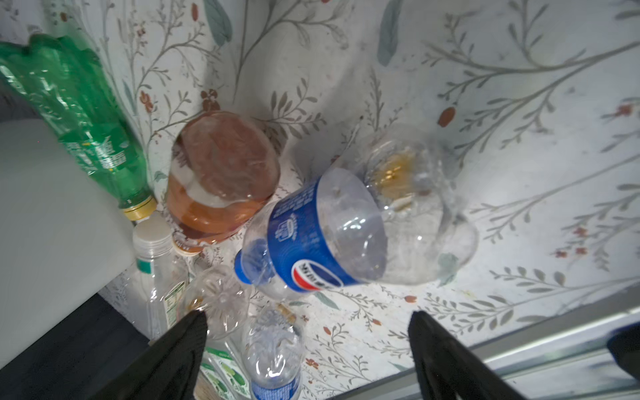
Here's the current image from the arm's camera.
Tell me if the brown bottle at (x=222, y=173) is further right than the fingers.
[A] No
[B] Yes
A
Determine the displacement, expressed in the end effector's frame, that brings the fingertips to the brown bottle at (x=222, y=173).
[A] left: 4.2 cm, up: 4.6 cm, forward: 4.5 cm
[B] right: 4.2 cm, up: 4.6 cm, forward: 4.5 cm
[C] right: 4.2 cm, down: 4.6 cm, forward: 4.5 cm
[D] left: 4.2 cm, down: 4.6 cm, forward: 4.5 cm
A
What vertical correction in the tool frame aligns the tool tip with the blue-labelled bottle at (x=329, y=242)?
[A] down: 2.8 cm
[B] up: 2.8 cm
B
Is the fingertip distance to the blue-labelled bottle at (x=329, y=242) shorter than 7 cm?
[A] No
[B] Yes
B
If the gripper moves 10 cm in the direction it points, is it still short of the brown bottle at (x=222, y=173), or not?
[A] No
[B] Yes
A
